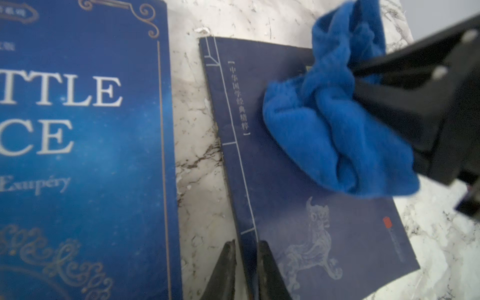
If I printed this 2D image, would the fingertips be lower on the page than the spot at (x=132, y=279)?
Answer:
No.
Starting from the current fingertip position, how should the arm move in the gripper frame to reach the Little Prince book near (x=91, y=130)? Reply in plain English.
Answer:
Estimate: 6.9 cm to the left, 6.1 cm up and 1.1 cm forward.
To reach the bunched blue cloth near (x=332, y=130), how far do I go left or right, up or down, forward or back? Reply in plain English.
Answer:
Should be 5.4 cm to the right, 5.4 cm up and 3.2 cm forward.
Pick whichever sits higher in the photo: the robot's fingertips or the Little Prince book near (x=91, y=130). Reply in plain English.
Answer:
In the photo, the Little Prince book near (x=91, y=130) appears higher than the robot's fingertips.
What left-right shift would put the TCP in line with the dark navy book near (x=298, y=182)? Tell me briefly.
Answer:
4.1 cm to the right or so.
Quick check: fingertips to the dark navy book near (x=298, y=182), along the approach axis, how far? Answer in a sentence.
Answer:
I'd say 3.5 cm.
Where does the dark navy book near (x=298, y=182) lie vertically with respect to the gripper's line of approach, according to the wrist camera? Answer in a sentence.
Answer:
It's 1.6 cm up.
